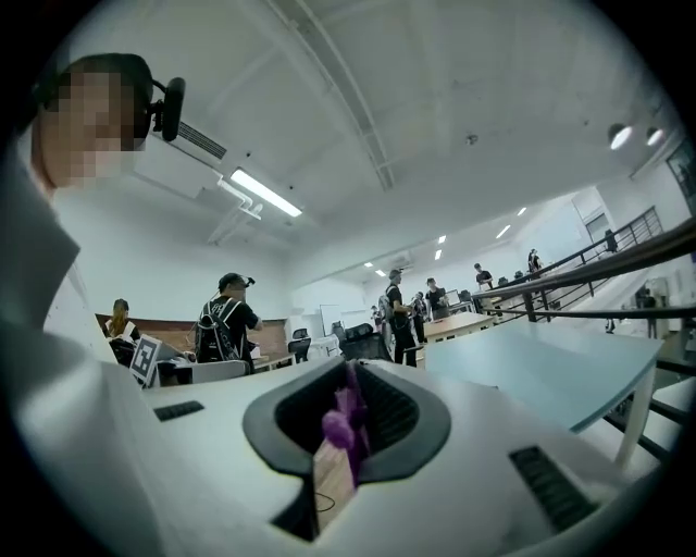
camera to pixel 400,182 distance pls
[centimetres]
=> Estimated at 301.1 centimetres.
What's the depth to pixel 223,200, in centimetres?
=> About 231.7 centimetres.
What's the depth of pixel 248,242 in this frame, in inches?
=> The camera is 125.3 inches from pixel 248,242.
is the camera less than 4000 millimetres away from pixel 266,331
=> yep
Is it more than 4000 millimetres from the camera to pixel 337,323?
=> yep
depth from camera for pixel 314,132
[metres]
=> Pixel 314,132 sits about 1.799 metres away.
